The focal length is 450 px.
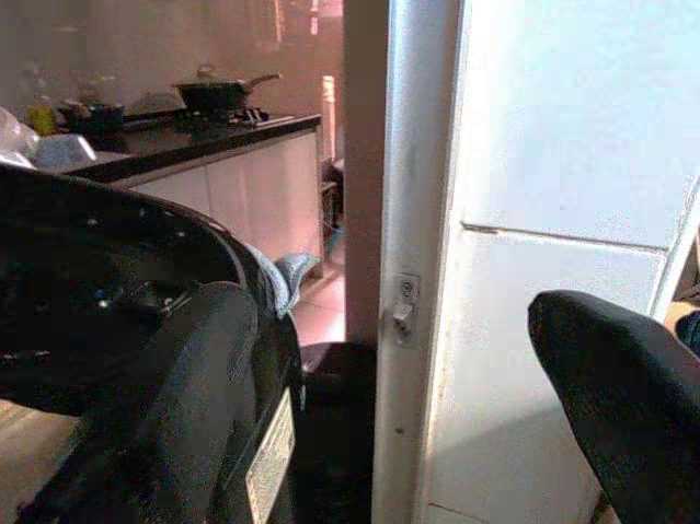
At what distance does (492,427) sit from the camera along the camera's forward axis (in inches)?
15.04

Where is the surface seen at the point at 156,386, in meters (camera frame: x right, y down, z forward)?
(-0.028, 0.018, 0.064)

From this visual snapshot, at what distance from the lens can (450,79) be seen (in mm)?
270

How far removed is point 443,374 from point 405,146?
19.4 cm

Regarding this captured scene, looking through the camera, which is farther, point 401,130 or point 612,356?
point 401,130

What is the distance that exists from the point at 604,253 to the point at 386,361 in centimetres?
18.5

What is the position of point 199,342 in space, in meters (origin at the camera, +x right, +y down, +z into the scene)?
(-0.025, 0.013, 0.074)

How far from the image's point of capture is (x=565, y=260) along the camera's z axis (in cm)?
29.8

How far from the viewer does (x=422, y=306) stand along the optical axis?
345 millimetres

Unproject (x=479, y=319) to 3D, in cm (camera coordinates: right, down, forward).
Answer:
(9.9, 4.4, 34.1)

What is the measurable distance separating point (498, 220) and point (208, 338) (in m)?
0.26

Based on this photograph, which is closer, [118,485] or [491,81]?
[118,485]

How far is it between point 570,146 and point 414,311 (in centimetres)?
15.8

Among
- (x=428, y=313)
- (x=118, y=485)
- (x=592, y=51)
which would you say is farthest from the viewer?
(x=428, y=313)

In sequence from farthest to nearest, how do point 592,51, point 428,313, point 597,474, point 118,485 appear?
1. point 428,313
2. point 592,51
3. point 597,474
4. point 118,485

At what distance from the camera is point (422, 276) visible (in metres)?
0.33

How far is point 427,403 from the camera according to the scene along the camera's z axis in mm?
385

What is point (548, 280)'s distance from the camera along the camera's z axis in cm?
30.8

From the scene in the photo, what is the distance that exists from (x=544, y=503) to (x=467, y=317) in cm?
20.4

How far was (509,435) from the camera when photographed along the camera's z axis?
38.0 cm

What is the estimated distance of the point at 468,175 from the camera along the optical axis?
0.29 meters

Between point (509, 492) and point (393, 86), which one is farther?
point (509, 492)
